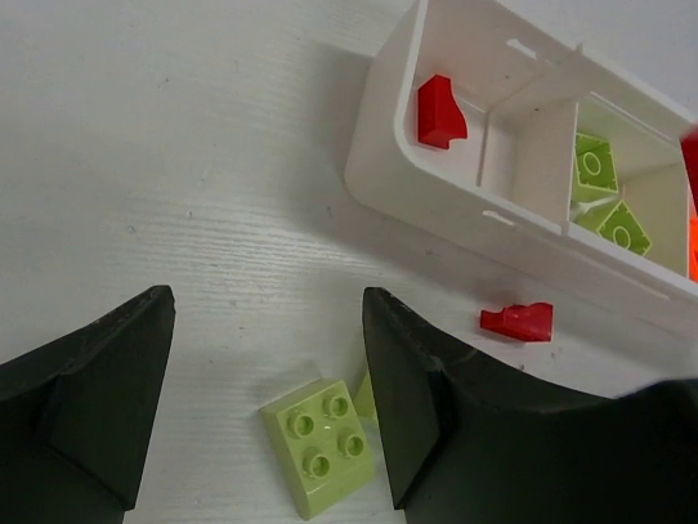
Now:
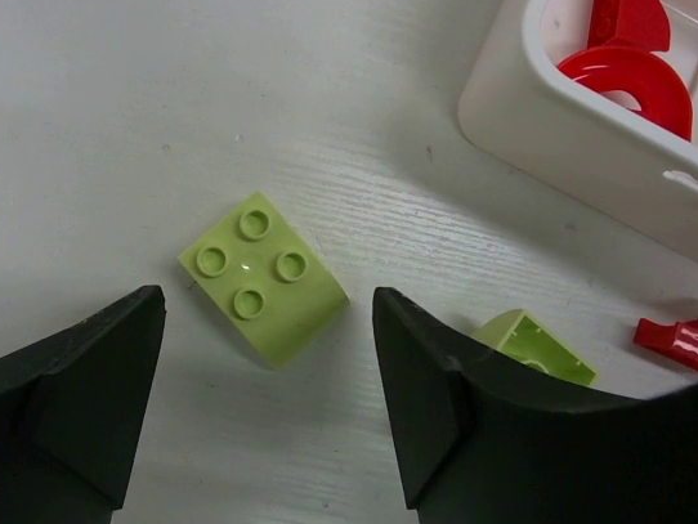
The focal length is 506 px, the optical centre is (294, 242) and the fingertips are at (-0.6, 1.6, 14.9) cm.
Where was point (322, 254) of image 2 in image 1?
[265, 297]
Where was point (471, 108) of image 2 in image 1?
[356, 177]
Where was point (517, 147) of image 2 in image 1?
[391, 204]
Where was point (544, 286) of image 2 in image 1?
[419, 297]
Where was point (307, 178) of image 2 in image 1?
[245, 240]
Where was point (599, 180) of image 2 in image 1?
[445, 221]
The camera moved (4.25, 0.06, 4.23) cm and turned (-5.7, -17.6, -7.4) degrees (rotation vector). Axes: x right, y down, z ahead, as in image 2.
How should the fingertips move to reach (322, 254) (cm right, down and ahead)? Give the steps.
In image 1: (265, 297)
Lens distortion: small
Without the rotation = (265, 297) rotated by (5.7, 17.6, 7.4) degrees = (419, 253)
Shift in x = 419 − 322 = 97 px
Pixels from centre = 419 − 294 = 125 px
Depth = (focal length × move right − pixels from centre × move ahead) / shift = (506 × 4.25 − 125 × 4.23) / 97 = (2150.5 − 528.75) / 97 = 1621.75 / 97 = 16.7 cm
Right of the camera = (x − centre x) × depth / focal length = (322 − 294) × 16.7 / 506 = 0.9 cm
Down from the camera = (y − centre y) × depth / focal length = (254 − 242) × 16.7 / 506 = 0.4 cm
Offset = (right, down, depth) − fingertips = (0.9, 0.4, 16.7) − (-0.6, 1.6, 14.9) = (1.5, -1.2, 1.8) cm
If I closed now, would that point be between the fingertips? no
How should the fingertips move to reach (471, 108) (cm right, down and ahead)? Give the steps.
In image 1: (356, 177)
Lens distortion: small
Without the rotation = (356, 177) rotated by (5.7, 17.6, 7.4) degrees = (541, 136)
Shift in x = 541 − 471 = 70 px
Pixels from centre = 541 − 294 = 247 px
Depth = (focal length × move right − pixels from centre × move ahead) / shift = (506 × 4.25 − 247 × 4.23) / 70 = (2150.5 − 1044.81) / 70 = 1105.69 / 70 = 15.8 cm
Right of the camera = (x − centre x) × depth / focal length = (471 − 294) × 15.8 / 506 = 5.5 cm
Down from the camera = (y − centre y) × depth / focal length = (108 − 242) × 15.8 / 506 = -4.2 cm
Offset = (right, down, depth) − fingertips = (5.5, -4.2, 15.8) − (-0.6, 1.6, 14.9) = (6.1, -5.8, 0.9) cm
If I closed now, would that point be between the fingertips? no
